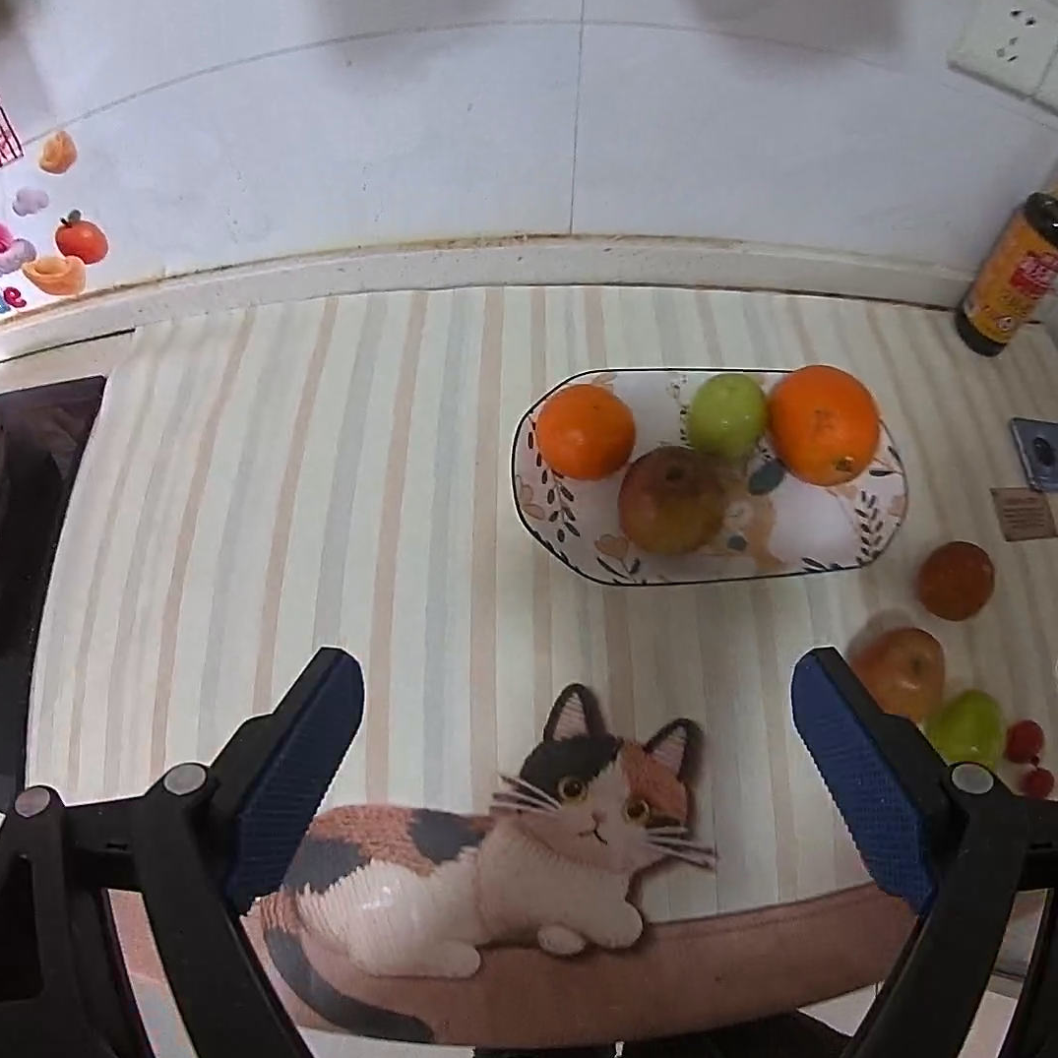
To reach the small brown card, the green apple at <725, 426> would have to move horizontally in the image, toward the right.
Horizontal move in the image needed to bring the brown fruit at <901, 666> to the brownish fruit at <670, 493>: left.
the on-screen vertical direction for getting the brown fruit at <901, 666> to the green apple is up
